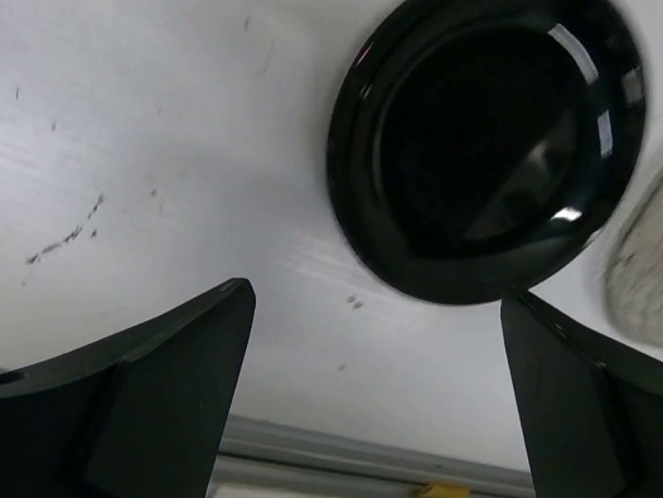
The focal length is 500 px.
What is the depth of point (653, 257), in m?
0.29
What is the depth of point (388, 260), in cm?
22.1
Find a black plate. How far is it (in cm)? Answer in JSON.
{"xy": [488, 121], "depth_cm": 21.3}
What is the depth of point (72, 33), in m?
0.16
